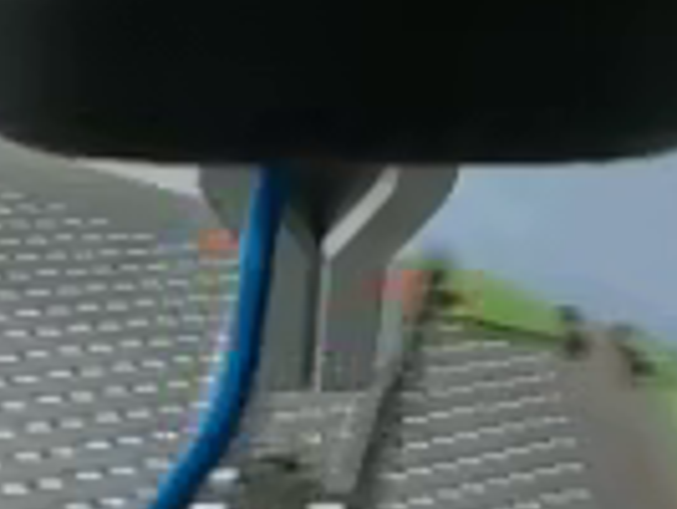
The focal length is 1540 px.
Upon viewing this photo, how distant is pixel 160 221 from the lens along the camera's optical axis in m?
0.69

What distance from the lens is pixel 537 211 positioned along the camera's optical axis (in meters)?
0.87

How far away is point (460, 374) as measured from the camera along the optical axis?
25.17 inches

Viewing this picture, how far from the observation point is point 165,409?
20.77 inches

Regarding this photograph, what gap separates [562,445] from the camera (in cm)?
60.3

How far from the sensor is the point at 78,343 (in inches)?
21.74

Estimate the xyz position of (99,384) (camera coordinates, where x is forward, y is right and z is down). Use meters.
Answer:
(0.530, -0.083, 0.045)

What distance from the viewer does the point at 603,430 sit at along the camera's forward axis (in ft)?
2.07

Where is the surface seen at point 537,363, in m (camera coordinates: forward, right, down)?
(0.673, 0.085, 0.047)

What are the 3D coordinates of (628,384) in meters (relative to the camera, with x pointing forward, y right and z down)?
(0.685, 0.125, 0.056)

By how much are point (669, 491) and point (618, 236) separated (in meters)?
0.28

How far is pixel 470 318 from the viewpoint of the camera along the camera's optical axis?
2.274 ft

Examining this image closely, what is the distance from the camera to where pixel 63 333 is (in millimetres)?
557
